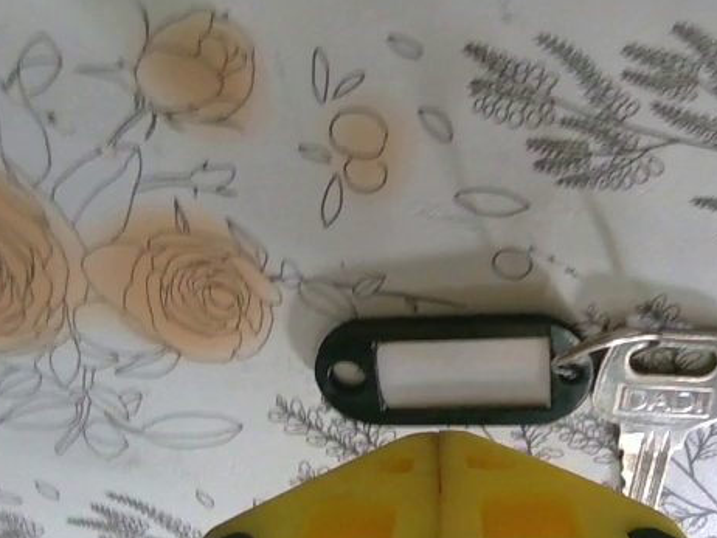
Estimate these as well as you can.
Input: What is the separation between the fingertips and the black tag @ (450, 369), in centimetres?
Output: It's 1.8 cm.
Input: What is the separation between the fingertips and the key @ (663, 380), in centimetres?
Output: It's 4.1 cm.
